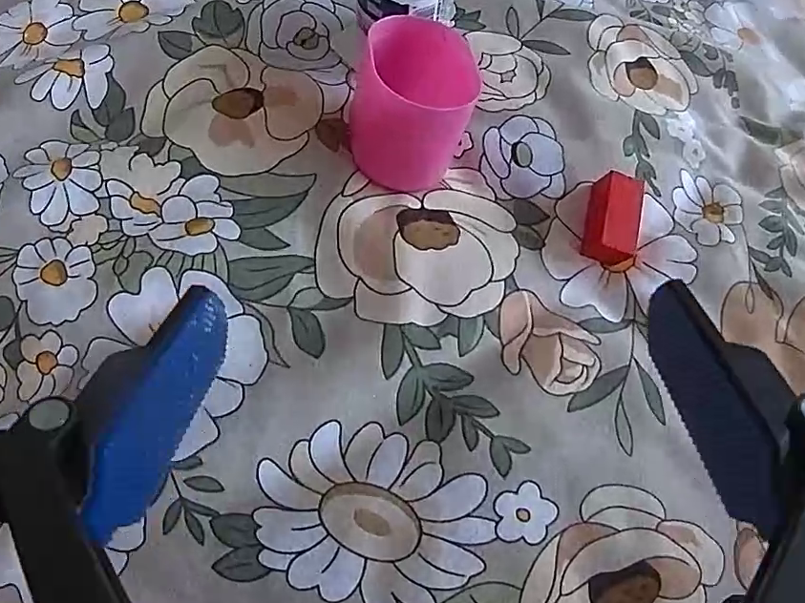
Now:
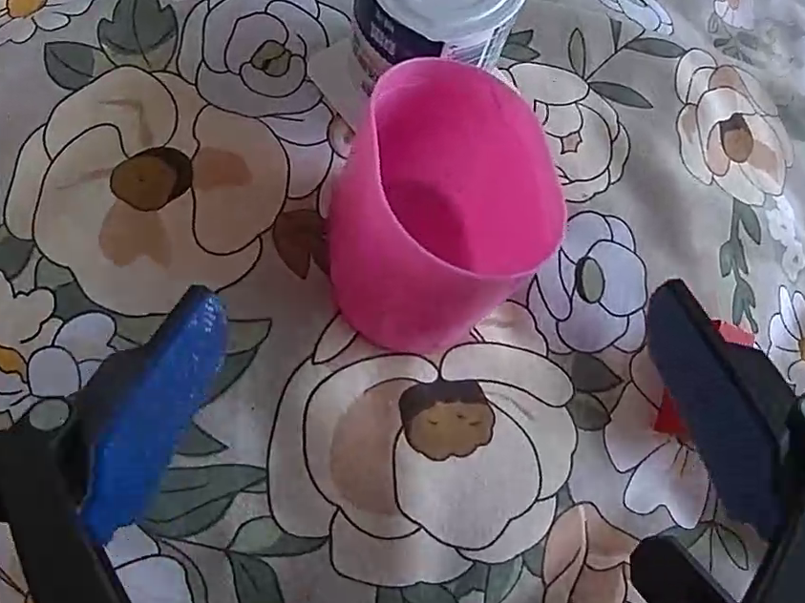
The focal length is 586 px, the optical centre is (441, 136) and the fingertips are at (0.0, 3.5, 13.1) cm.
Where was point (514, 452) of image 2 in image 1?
[473, 251]
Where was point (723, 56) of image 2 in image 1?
[632, 19]
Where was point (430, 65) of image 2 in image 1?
[401, 19]
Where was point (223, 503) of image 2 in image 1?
[287, 279]
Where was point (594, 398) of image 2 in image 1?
[531, 229]
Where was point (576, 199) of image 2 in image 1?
[512, 108]
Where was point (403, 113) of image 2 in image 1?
[387, 44]
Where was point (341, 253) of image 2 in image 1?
[358, 136]
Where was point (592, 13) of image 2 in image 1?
out of view
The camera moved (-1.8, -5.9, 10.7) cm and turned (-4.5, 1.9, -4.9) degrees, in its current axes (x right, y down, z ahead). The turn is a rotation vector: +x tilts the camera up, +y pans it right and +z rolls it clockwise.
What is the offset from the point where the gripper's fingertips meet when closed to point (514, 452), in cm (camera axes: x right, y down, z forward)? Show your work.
Match in image 1: (473, 251)
Lens distortion: too large to triangulate
Depth ≈ 14.9 cm
Right of the camera ≈ 2.1 cm
Down from the camera ≈ 9.0 cm
Offset = (right, down, depth) − fingertips = (2.1, 9.0, 14.9) − (0.0, 3.5, 13.1) = (2.1, 5.5, 1.8) cm
Is that point where the fingertips would close? no
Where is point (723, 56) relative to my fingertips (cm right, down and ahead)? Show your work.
Match in image 1: (632, 19)
Lens distortion: too large to triangulate
Depth ≈ 27.6 cm
Right of the camera ≈ 14.6 cm
Down from the camera ≈ -4.1 cm
Offset = (right, down, depth) − fingertips = (14.6, -4.1, 27.6) − (0.0, 3.5, 13.1) = (14.6, -7.6, 14.5) cm
Is that point where the fingertips would close? no
